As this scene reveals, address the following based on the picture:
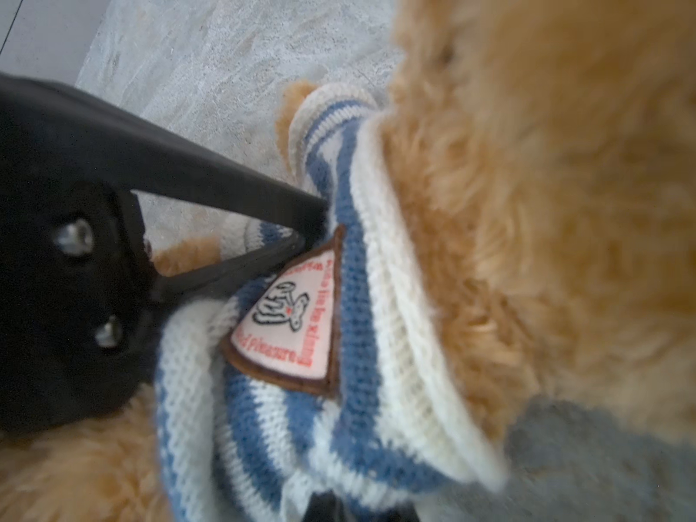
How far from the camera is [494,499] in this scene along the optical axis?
0.336 ft

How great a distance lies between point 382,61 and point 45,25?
1.494 feet

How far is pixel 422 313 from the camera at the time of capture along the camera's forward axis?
0.053m

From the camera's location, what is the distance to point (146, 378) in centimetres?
7.2

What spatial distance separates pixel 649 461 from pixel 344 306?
11.3 centimetres

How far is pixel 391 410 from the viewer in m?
0.053

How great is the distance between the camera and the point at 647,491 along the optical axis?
0.283 ft

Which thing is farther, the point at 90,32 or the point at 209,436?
the point at 90,32

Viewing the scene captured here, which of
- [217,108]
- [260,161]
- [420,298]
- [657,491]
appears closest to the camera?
[420,298]

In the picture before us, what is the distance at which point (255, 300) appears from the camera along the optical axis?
0.275 feet

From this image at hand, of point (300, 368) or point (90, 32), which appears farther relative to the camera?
point (90, 32)

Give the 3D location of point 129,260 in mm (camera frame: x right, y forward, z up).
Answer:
(-59, 81, 0)

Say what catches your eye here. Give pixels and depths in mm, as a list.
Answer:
- badge (290, 325): 68 mm

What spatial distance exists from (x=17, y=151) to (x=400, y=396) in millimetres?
73

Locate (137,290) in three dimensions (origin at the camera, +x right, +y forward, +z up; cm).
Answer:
(-6.0, 8.4, -0.8)

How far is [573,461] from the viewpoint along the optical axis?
0.313 feet

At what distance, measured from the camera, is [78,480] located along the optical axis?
0.222ft

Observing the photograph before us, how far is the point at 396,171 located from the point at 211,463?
0.251 ft
